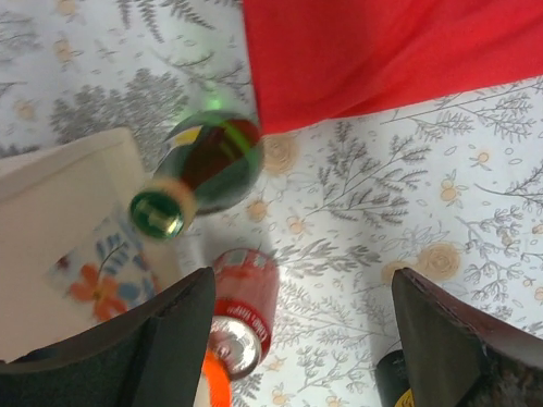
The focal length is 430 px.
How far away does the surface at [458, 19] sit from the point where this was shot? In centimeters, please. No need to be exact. From the lens, the surface at [458, 19] is about 31 centimeters away.
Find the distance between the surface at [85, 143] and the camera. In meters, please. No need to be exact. The surface at [85, 143] appears at a camera distance of 0.34 meters.
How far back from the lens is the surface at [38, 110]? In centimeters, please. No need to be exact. The distance between the lens and the surface at [38, 110] is 38 centimeters.
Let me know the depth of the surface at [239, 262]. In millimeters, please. The distance from the camera to the surface at [239, 262] is 359 millimeters.
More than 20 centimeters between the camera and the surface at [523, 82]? yes
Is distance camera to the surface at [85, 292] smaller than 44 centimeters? yes
